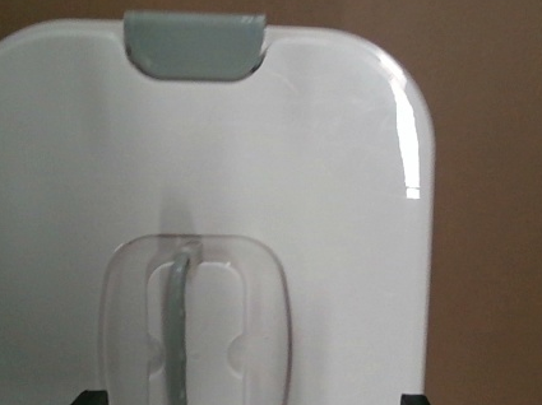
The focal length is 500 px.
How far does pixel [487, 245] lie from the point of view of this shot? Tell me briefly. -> Estimated at 39.1 cm.
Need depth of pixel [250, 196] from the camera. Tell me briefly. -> 24.2 cm or so.
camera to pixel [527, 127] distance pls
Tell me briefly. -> It's 38.0 cm away.
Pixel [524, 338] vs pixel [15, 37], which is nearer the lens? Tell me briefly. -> Pixel [15, 37], by the look of it.
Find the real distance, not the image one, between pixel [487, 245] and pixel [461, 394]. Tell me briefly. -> ~12.5 cm
